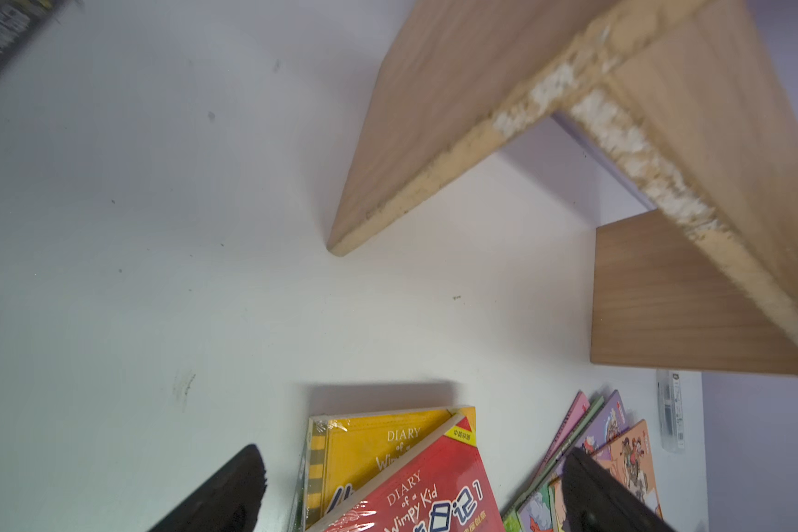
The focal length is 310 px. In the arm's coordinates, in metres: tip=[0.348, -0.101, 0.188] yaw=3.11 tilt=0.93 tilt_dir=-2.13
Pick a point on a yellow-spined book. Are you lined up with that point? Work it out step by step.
Yellow-spined book: pixel (360, 442)
Where the gripper would land if lowered straight down: (290, 416)
Offset right in the image ≈ 0.046 m
Offset up in the image ≈ -0.017 m
Image right, in the arm's axes = (cos(yaw), sin(yaw)) = (cos(3.11), sin(3.11)) = (-1.000, 0.032)
Image up, in the arm's axes = (-sin(yaw), cos(yaw)) = (-0.032, -1.000)
Move = offset right · image right + offset up · image up = 0.046 · (-1.000, 0.032) + (-0.017) · (-0.032, -1.000) = (-0.045, 0.018) m
New position = tip + move = (0.348, -0.101) + (-0.045, 0.018) = (0.303, -0.083) m
Distance to move = √((-0.045)² + 0.018²) = 0.048 m
Lined up (within 0.02 m)? 0.048 ≥ 0.02, so no
